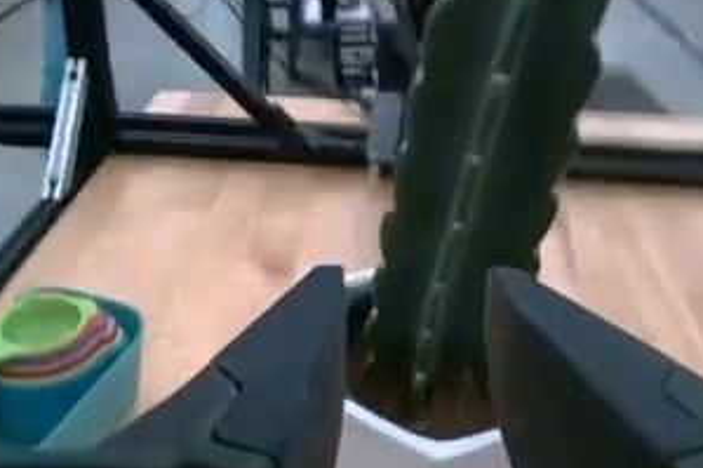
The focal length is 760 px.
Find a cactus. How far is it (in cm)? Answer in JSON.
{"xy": [511, 67], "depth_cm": 26.3}
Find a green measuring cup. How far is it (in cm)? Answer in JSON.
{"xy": [19, 335], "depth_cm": 47.2}
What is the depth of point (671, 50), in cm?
385.0
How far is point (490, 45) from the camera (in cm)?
26.5
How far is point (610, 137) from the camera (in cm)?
88.0
